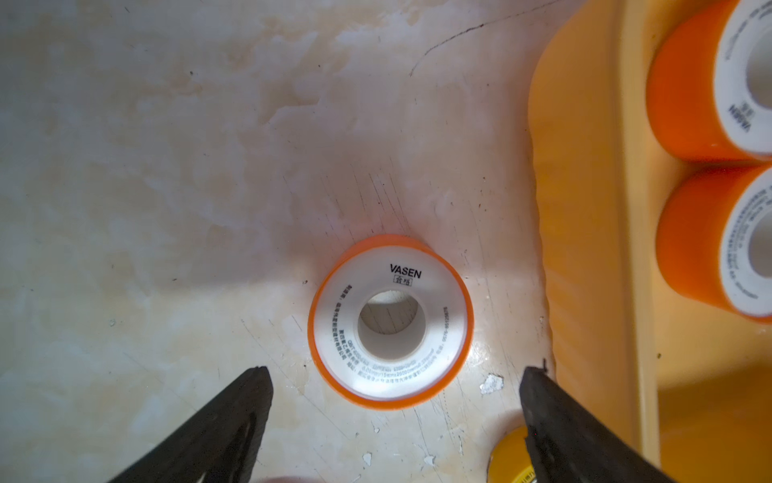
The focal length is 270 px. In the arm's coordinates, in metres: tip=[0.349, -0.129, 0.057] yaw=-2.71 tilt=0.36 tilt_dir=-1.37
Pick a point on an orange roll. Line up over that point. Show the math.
Orange roll: at (390, 321)
Going straight down, the gripper lands at: (381, 327)
Gap right in the picture ≈ 0.004 m
Gap up in the picture ≈ 0.002 m
Picture right, in the arm's axes = (cos(yaw), sin(yaw)) = (cos(-2.71), sin(-2.71)) = (-0.908, -0.418)
Picture up, in the arm's axes = (-sin(yaw), cos(yaw)) = (0.418, -0.908)
Move = gap right × picture right + gap up × picture up = 0.004 × (-0.908, -0.418) + 0.002 × (0.418, -0.908) = (-0.003, -0.003) m
New position = tip + move = (0.349, -0.129) + (-0.003, -0.003) = (0.346, -0.132) m
Length of the move = √((-0.003)² + (-0.003)²) = 0.004 m
Already lined up (within 0.02 m)? 0.004 < 0.02, so yes
